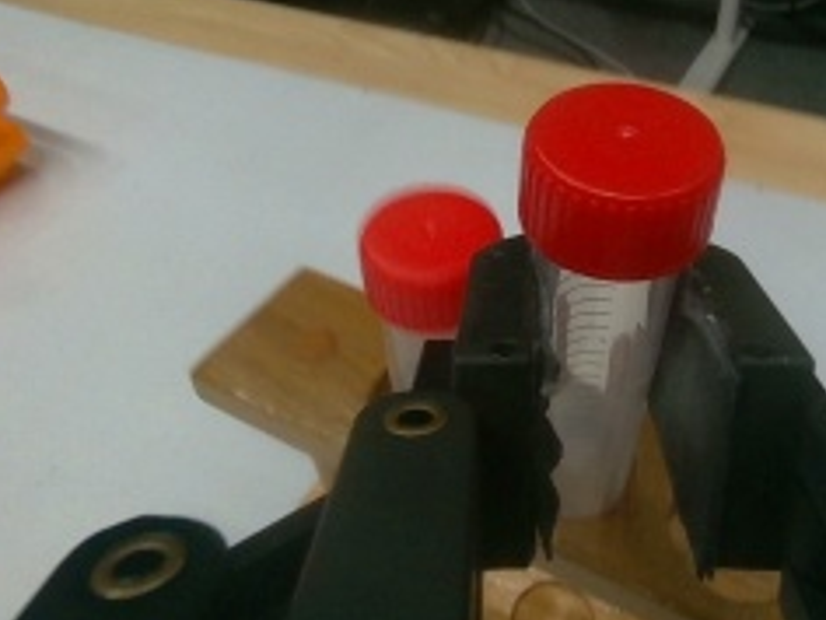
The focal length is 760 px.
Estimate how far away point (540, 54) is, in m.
1.69
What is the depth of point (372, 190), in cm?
32.9
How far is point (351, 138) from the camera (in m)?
0.36
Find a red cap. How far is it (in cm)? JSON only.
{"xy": [624, 155], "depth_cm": 7.1}
